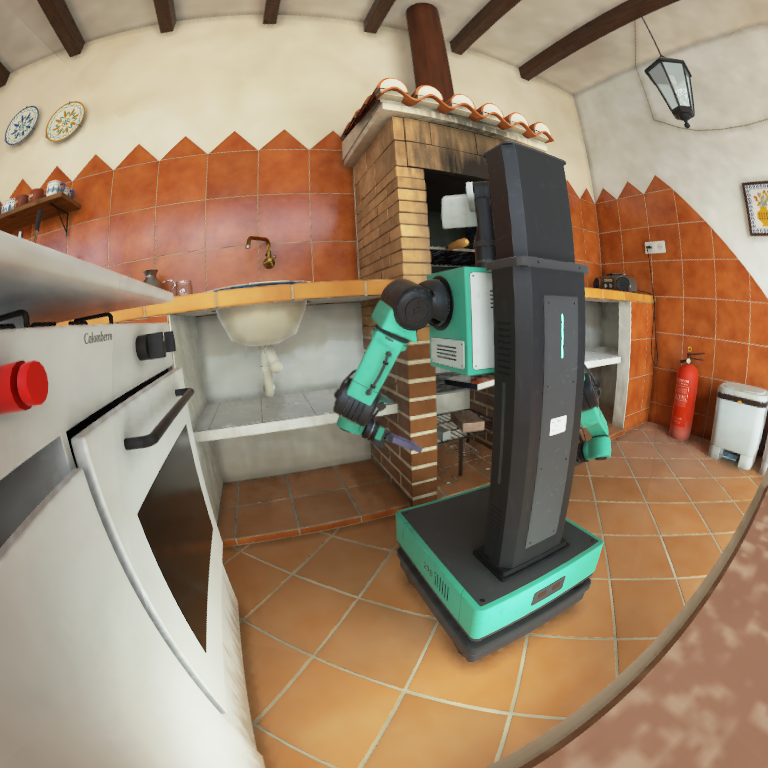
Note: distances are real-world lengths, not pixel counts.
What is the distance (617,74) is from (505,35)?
3.269 ft

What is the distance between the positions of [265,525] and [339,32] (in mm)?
2636

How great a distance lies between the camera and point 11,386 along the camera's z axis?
0.120 meters

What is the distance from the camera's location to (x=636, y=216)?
5.958 feet

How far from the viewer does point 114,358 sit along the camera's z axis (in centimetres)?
34.5

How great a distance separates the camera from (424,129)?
3.502 ft

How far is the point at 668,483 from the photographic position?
3.993 ft

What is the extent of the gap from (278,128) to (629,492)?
7.856 ft

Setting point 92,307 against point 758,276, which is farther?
point 758,276

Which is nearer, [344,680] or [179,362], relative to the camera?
[344,680]

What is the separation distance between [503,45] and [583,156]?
3.570 ft

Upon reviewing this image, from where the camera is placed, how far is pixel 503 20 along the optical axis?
120.3cm

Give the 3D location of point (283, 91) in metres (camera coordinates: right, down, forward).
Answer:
(-0.521, -1.516, 1.291)

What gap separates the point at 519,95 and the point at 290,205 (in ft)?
6.257

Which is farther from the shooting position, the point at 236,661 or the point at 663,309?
the point at 663,309

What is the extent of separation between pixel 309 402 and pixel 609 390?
2.279 meters

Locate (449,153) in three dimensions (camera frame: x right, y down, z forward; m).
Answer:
(0.253, -0.892, 1.119)

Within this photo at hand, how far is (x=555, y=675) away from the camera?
53.0 cm

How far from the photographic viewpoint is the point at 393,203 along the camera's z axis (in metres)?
1.138

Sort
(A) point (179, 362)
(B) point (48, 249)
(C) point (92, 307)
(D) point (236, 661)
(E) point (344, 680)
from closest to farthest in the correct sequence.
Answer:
(B) point (48, 249) → (C) point (92, 307) → (D) point (236, 661) → (E) point (344, 680) → (A) point (179, 362)

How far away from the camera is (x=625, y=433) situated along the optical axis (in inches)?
73.90

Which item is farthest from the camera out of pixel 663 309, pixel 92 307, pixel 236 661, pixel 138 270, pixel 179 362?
pixel 663 309

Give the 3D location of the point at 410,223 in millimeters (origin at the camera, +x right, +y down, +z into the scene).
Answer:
(93, -562, 1123)
